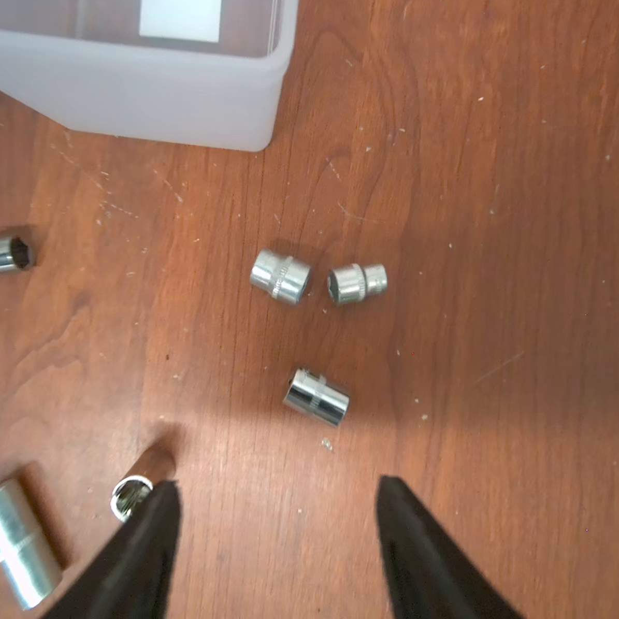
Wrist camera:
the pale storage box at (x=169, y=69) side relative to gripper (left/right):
Left
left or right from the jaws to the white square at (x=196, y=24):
Left
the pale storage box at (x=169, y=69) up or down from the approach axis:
Up
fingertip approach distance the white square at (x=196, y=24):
5.1 in
